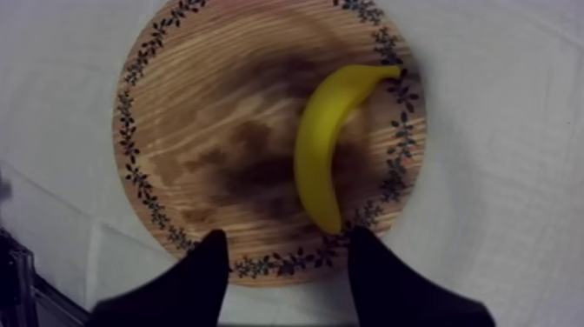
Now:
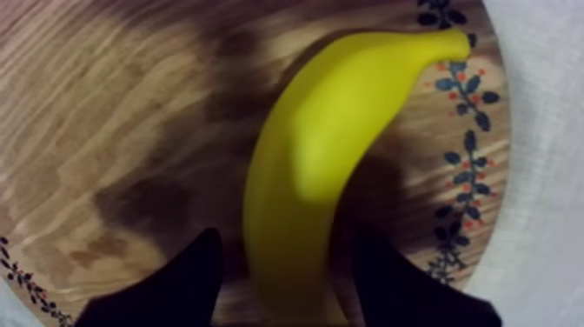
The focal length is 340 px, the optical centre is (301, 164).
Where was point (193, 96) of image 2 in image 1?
[281, 84]
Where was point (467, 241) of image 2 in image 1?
[404, 170]
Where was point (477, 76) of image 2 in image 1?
[407, 87]
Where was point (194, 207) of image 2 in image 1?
[270, 137]
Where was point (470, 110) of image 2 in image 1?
[403, 101]
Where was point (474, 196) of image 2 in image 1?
[407, 145]
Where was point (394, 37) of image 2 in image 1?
[367, 66]
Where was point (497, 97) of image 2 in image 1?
[417, 97]
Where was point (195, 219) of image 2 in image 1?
[269, 144]
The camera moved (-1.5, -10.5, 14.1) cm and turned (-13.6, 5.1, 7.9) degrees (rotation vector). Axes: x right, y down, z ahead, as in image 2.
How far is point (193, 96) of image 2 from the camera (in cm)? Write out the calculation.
In image 1: (281, 84)
Lens distortion: too large to triangulate
Estimated depth ≈ 12.4 cm
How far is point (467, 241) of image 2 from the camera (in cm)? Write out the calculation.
In image 1: (404, 170)
Lens distortion: too large to triangulate
Estimated depth ≈ 13.4 cm
